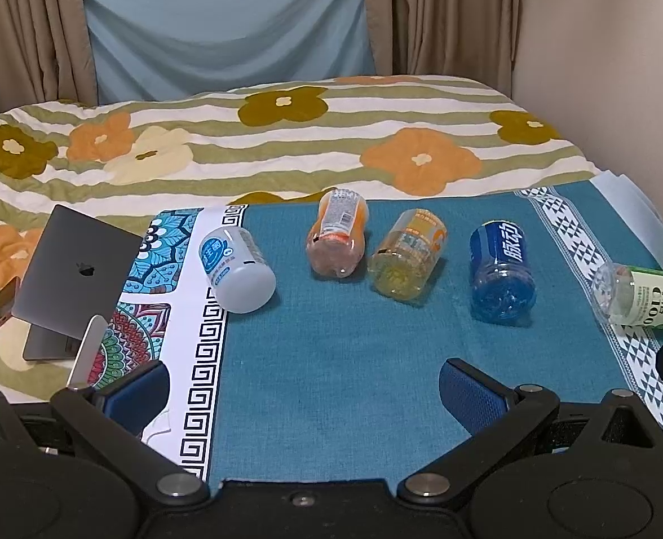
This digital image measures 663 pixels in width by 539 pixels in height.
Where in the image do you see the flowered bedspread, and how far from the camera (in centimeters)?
(256, 141), 104.3 centimeters

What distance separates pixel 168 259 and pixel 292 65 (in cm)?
134.4

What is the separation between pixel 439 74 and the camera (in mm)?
1518

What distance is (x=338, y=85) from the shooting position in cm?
123.9

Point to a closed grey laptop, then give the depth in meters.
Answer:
(76,273), 0.640 meters

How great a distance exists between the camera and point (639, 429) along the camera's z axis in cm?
7.3

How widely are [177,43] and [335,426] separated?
159.0cm

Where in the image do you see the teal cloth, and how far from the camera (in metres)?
(341,356), 0.376 metres

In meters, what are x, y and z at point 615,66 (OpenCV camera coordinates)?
(0.809, -0.563, 0.878)

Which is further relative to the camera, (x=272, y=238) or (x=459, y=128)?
(x=459, y=128)

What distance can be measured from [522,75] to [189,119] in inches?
47.19

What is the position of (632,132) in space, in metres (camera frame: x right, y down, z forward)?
(0.833, -0.371, 0.891)

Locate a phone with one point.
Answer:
(5, 303)

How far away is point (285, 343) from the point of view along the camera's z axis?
15.27 inches

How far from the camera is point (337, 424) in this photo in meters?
0.33

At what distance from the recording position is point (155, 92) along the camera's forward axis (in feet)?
4.97

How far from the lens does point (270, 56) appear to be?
4.942 feet

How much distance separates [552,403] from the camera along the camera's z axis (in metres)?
0.09

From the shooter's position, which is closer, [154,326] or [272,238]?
[154,326]

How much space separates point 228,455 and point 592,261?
1.494ft

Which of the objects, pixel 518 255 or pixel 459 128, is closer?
pixel 518 255
